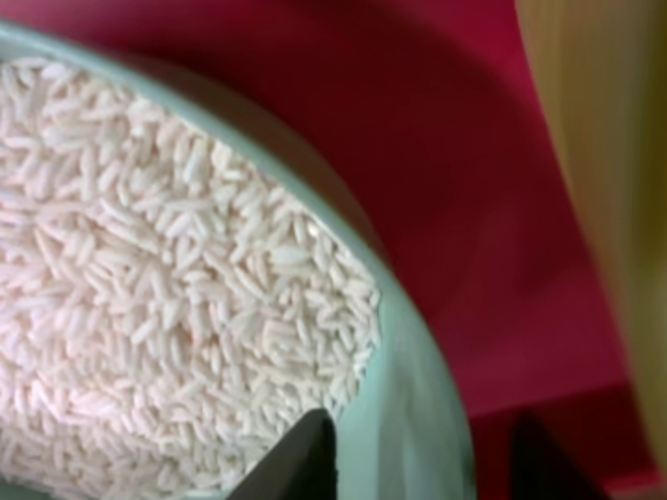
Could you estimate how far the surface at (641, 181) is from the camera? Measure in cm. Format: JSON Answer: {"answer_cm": 9.6}
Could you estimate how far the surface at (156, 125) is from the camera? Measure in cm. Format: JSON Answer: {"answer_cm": 9.7}
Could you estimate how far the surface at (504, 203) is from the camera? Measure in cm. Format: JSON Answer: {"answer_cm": 10.4}
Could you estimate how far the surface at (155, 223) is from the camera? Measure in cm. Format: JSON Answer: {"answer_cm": 10.2}
